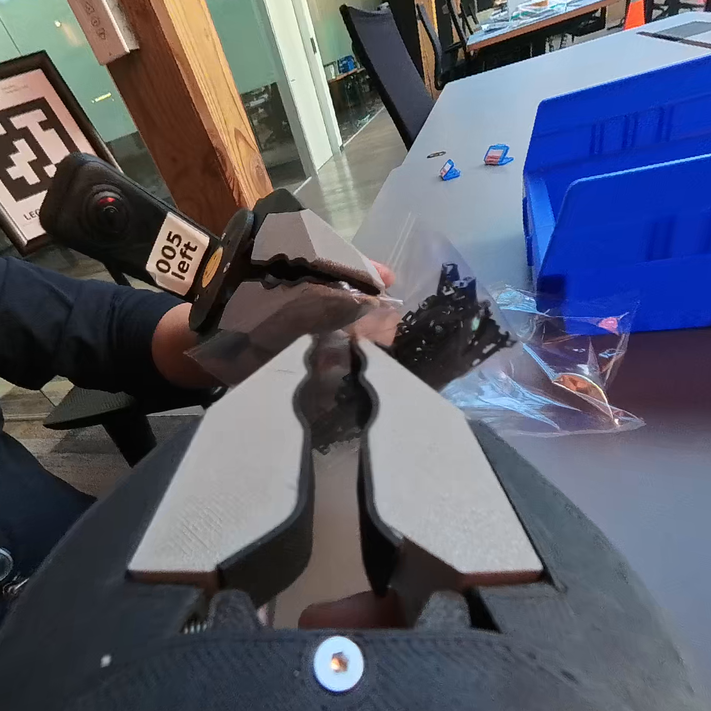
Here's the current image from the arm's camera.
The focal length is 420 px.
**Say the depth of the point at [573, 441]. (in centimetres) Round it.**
Roughly 21 centimetres

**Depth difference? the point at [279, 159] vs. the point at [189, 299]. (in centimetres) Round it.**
Roughly 433 centimetres

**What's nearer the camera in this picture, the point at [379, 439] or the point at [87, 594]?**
The point at [87, 594]

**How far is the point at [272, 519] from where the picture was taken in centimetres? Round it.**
Roughly 7 centimetres

